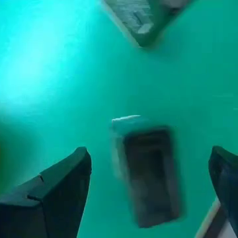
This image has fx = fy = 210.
gripper translation to the dark grey boxy tin located at (147, 173) (meters; use signs: + is right and up and forward): -0.001, -0.012, 0.005
